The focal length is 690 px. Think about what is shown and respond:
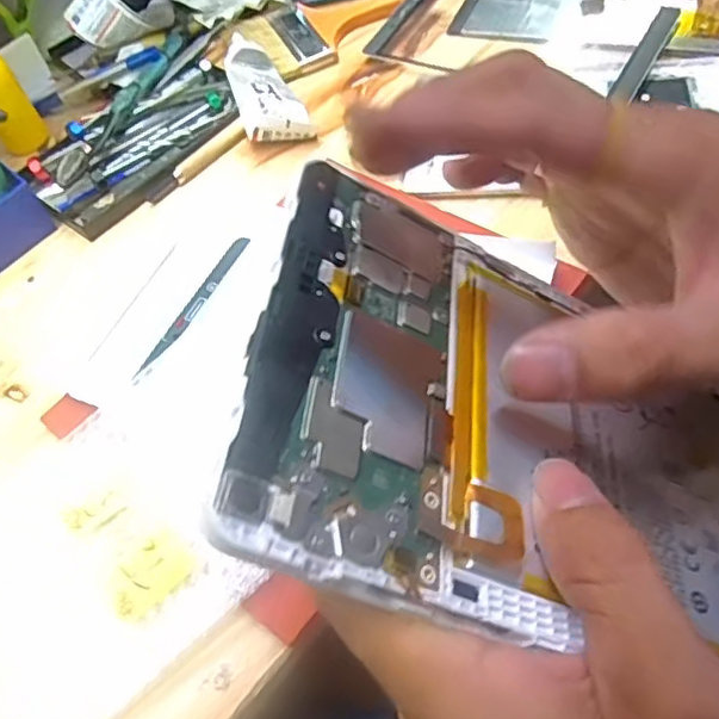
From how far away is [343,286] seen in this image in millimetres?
181

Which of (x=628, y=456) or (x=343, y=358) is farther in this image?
(x=628, y=456)

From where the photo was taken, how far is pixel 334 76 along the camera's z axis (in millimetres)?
528

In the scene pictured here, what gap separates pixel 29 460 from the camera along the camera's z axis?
1.194ft

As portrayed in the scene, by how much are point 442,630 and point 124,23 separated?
1.778 ft

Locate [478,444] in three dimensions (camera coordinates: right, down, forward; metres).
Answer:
(0.031, 0.022, 0.178)

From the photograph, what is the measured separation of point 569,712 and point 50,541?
0.267 m

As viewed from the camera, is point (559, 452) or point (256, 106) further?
point (256, 106)

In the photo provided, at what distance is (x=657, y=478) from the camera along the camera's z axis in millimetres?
208

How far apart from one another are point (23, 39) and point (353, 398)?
21.09 inches

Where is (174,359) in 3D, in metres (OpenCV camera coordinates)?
(-0.098, 0.000, 0.366)

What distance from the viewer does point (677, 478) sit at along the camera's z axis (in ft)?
0.700

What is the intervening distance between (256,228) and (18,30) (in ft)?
0.968

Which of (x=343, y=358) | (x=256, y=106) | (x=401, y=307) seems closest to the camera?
(x=343, y=358)

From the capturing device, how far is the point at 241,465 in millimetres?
141

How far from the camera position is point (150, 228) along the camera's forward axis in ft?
1.517

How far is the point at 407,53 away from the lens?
0.540m

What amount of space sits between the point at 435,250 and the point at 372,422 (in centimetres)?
7.0

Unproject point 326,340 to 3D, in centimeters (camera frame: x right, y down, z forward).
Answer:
(-0.8, -0.5, 16.9)

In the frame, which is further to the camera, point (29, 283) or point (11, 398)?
point (29, 283)

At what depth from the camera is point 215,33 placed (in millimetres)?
566

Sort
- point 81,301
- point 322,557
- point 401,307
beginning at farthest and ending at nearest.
point 81,301, point 401,307, point 322,557

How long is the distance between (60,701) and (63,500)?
91 mm
